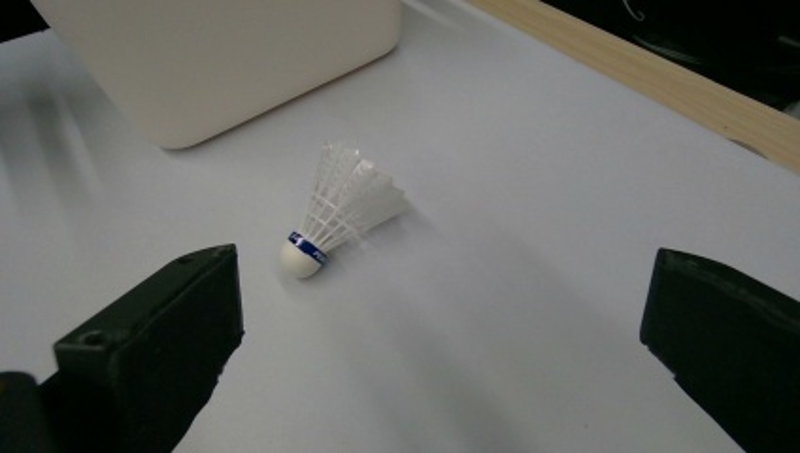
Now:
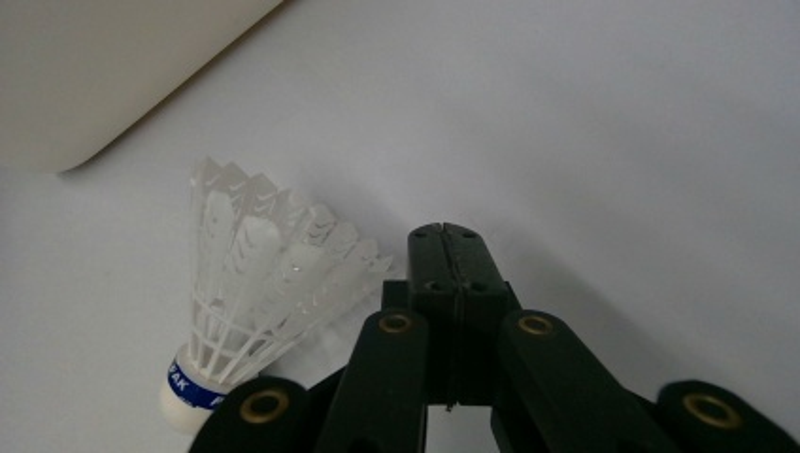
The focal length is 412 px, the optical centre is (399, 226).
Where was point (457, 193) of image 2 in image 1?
[432, 185]
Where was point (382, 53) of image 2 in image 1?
[392, 116]
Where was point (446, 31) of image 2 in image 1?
[428, 111]
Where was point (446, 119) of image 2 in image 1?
[427, 152]
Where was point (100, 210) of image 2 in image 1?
[203, 175]
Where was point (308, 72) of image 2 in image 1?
[348, 119]
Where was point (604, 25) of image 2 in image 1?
[505, 122]
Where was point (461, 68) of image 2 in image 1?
[435, 130]
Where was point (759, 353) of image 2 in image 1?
[554, 251]
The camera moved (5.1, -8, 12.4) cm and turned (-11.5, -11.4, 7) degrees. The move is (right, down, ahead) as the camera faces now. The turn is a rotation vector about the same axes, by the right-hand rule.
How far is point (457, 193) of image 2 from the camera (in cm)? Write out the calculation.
Match in image 1: (432, 185)
Lens distortion: small
Corrected for the turn = (432, 185) rotated by (11.5, 11.4, -7) degrees = (509, 86)
Disparity in y = 86 − 193 = -107 px
Pixels from centre = 86 − 226 = -140 px
Depth = (focal length × move down − pixels from centre × move ahead) ÷ disparity = (412 × (-8) − (-140) × 12.4) ÷ (-107) = (-3296 − (-1736)) ÷ (-107) = -1560 ÷ (-107) = 14.6 cm
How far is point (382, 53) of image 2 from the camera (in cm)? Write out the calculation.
Match in image 1: (392, 116)
Lens distortion: small
Corrected for the turn = (392, 116) rotated by (11.5, 11.4, -7) degrees = (457, 15)
Disparity in x = 457 − 382 = 75 px
Pixels from centre = 457 − 399 = 58 px
Depth = (focal length × move right − pixels from centre × move ahead) ÷ disparity = (412 × 5.1 − 58 × 12.4) ÷ 75 = (2101.2 − 719.2) ÷ 75 = 1382 ÷ 75 = 18.4 cm
